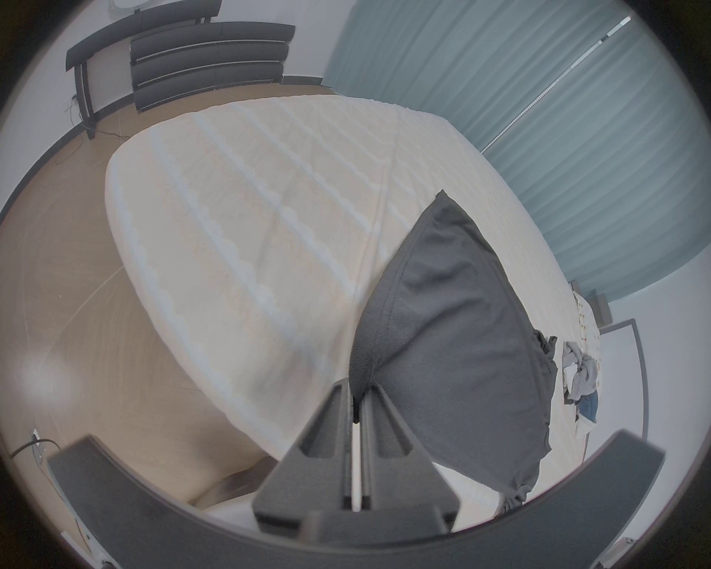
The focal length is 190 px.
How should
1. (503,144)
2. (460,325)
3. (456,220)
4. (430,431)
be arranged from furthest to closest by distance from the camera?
1. (503,144)
2. (456,220)
3. (460,325)
4. (430,431)

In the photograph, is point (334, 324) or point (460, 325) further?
point (460, 325)

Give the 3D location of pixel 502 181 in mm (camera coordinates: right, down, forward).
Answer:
(799, -558, 799)

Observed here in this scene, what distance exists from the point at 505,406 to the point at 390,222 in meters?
0.324

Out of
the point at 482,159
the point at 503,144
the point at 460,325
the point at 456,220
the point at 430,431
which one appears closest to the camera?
the point at 430,431

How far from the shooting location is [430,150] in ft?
1.512

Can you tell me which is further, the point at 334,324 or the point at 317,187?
the point at 317,187

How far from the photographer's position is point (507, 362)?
237 mm

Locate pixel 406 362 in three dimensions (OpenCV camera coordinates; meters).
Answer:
(0.050, 0.073, 0.172)

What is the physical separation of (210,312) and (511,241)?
0.711 meters

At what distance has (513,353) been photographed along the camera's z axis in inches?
9.84

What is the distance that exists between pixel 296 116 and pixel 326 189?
0.684 feet

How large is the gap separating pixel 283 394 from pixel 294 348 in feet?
0.131

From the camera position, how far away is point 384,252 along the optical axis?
23.5 centimetres

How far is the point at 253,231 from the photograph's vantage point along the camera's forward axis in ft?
0.580

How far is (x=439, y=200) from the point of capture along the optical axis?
315 mm

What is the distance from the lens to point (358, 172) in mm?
282

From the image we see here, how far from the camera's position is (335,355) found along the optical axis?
0.544ft

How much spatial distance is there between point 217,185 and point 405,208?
0.868ft

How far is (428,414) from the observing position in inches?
6.35

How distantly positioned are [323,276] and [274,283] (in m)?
0.049

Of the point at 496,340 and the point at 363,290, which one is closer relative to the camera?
the point at 363,290

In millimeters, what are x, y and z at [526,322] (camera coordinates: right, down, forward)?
(338, 74, 297)
